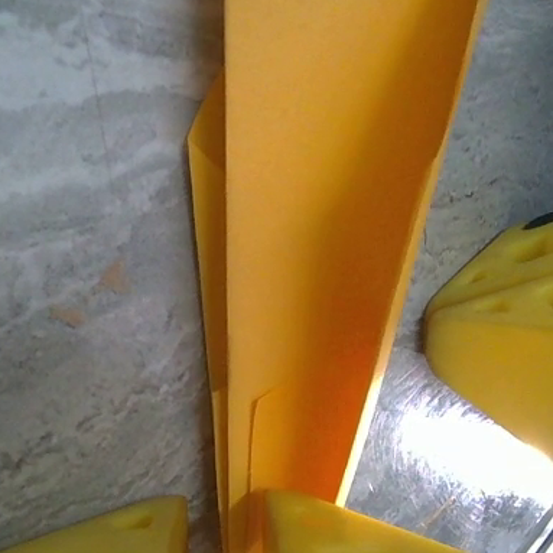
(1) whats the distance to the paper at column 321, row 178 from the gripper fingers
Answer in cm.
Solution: Something like 5.8 centimetres.
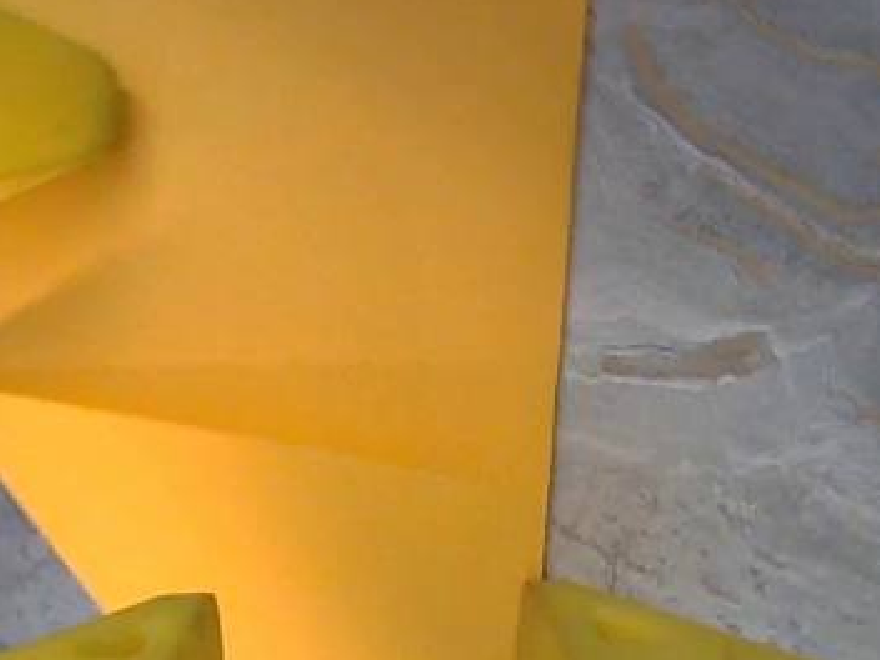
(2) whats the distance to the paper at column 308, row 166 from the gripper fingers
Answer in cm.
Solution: Something like 8.0 centimetres.
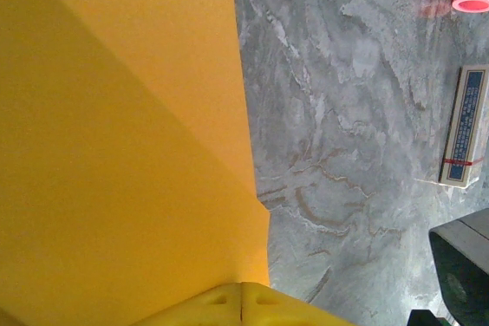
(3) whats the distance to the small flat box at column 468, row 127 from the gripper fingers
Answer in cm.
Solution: Something like 23.8 centimetres.
